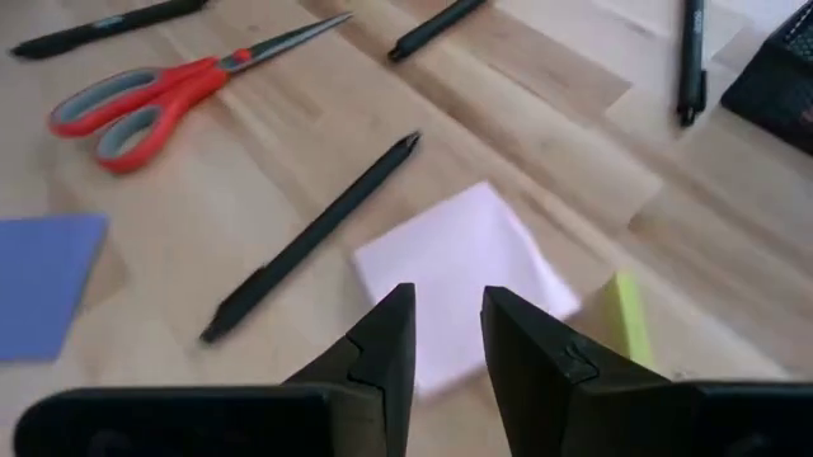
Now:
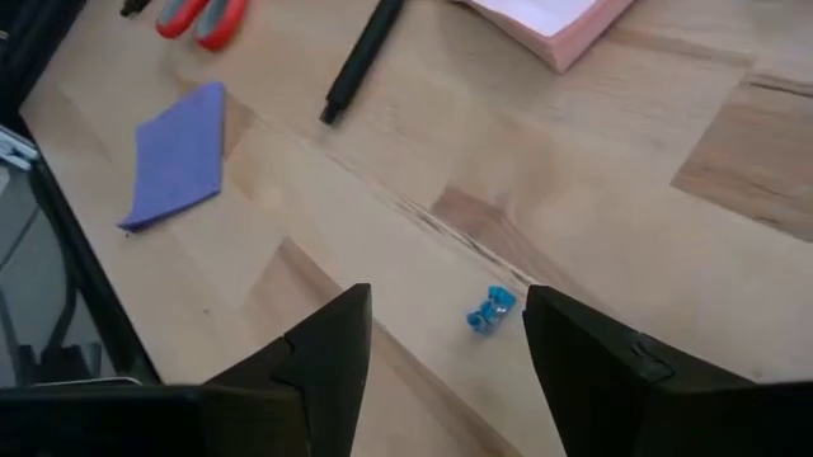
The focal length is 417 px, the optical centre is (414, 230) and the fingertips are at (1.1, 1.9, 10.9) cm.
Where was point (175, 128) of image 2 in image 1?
[28, 247]
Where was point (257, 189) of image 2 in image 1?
[101, 370]
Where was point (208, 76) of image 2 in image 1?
[94, 199]
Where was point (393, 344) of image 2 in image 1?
out of view
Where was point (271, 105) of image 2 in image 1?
[152, 278]
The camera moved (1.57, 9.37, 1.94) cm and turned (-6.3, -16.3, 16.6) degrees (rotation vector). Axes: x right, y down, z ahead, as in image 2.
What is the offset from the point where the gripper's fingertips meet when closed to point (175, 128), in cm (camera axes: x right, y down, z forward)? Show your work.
Match in image 1: (28, 247)
Lens distortion: small
With the camera's turn undone = (28, 247) rotated by (6.3, 16.3, -16.6) degrees = (218, 277)
Parallax in y = 277 − 128 = 149 px
Pixels from centre = 277 − 230 = 47 px
Depth = (focal length × move down − pixels from centre × move ahead) ÷ parallax = (417 × 9.37 − 47 × 1.94) ÷ 149 = (3907.29 − 91.18) ÷ 149 = 3816.11 ÷ 149 = 25.6 cm
Right of the camera = (x − centre x) × depth ÷ focal length = (175 − 414) × 25.6 ÷ 417 = -14.7 cm
Down from the camera = (y − centre y) × depth ÷ focal length = (128 − 230) × 25.6 ÷ 417 = -6.3 cm
Offset = (right, down, depth) − fingertips = (-14.7, -6.3, 25.6) − (1.1, 1.9, 10.9) = (-15.8, -8.2, 14.7) cm
Would closing now pinch that exact spot? no
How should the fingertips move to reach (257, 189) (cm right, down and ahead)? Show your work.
Match in image 1: (101, 370)
Lens distortion: small
With the camera's turn undone = (101, 370) rotated by (6.3, 16.3, -16.6) degrees = (299, 360)
Parallax in y = 360 − 189 = 171 px
Pixels from centre = 360 − 230 = 130 px
Depth = (focal length × move down − pixels from centre × move ahead) ÷ parallax = (417 × 9.37 − 130 × 1.94) ÷ 171 = (3907.29 − 252.2) ÷ 171 = 3655.09 ÷ 171 = 21.4 cm
Right of the camera = (x − centre x) × depth ÷ focal length = (257 − 414) × 21.4 ÷ 417 = -8.1 cm
Down from the camera = (y − centre y) × depth ÷ focal length = (189 − 230) × 21.4 ÷ 417 = -2.1 cm
Offset = (right, down, depth) − fingertips = (-8.1, -2.1, 21.4) − (1.1, 1.9, 10.9) = (-9.2, -4.0, 10.5) cm
Would closing now pinch that exact spot? no
